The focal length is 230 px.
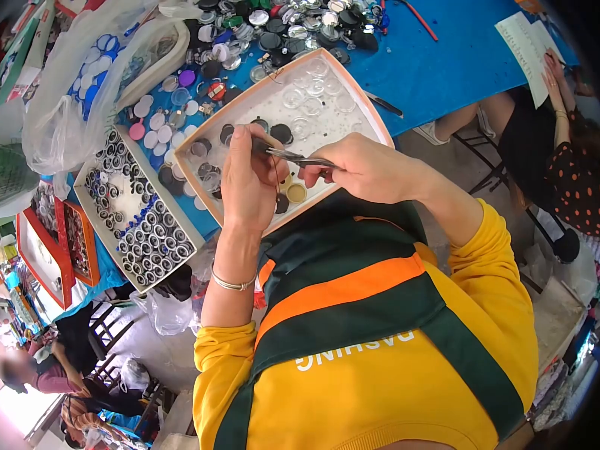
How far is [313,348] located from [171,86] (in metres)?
0.436

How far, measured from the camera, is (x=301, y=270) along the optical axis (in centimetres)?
30.9

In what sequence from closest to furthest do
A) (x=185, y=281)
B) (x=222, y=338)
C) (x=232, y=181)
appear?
(x=232, y=181), (x=222, y=338), (x=185, y=281)

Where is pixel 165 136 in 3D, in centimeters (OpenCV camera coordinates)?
(-22.3, -15.3, 32.1)

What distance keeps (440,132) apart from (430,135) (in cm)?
4.9

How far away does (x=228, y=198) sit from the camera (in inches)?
8.64

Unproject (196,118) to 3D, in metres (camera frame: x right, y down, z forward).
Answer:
(-0.165, -0.178, 0.323)

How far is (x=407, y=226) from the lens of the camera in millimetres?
407

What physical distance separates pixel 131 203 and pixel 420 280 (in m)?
0.481

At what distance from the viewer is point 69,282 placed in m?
0.327

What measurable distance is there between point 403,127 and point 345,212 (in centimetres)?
19.5

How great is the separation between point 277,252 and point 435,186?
337 mm

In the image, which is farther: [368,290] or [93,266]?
[93,266]

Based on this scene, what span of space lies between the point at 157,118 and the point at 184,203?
0.540 ft

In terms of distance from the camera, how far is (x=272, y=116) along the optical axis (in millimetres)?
329

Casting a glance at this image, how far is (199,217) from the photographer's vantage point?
1.213 ft

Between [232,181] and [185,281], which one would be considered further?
[185,281]

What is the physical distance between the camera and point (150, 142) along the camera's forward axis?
0.320m

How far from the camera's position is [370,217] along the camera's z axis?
1.391 ft

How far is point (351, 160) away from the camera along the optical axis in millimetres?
199

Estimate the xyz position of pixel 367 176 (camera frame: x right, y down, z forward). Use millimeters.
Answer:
(62, -43, 200)

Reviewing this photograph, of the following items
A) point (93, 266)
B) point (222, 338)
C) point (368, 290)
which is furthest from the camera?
point (93, 266)

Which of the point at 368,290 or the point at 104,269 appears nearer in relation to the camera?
the point at 368,290
